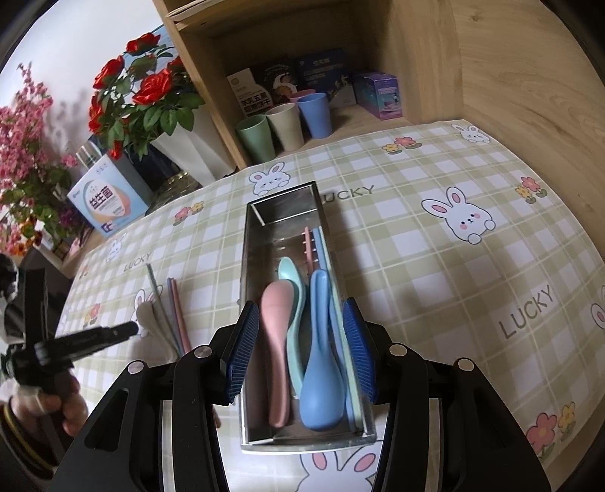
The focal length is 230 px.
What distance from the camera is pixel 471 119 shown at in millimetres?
364

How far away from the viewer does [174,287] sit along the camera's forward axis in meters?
0.30

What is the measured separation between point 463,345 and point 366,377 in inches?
5.73

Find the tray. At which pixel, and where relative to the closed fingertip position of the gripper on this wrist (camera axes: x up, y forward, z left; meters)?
(268, 252), offset (0.035, 0.164, 0.039)

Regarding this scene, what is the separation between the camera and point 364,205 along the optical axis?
29.4 centimetres

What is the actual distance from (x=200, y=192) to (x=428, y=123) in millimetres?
536

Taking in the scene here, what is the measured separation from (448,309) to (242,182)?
0.40 meters

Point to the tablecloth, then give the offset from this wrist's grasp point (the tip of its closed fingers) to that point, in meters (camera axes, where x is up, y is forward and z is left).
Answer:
[435, 273], offset (0.015, 0.077, -0.137)

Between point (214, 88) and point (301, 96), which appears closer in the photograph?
point (214, 88)

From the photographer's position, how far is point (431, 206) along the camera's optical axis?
0.26m

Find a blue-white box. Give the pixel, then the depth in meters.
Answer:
(108, 201), 0.543 meters

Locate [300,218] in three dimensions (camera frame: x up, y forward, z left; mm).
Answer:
(45, 317, -3)

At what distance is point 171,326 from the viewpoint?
0.867 ft

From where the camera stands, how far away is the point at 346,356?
17.8 cm

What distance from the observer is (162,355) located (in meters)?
0.24

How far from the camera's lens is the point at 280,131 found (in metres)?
0.47

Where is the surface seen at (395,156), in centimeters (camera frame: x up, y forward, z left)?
(16.1, 34.9, -16.4)

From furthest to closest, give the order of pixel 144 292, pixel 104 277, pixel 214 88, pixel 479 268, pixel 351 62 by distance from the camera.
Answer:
pixel 351 62, pixel 104 277, pixel 214 88, pixel 144 292, pixel 479 268

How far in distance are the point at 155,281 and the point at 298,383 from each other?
11.61 inches

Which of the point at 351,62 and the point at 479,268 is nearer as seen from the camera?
the point at 479,268
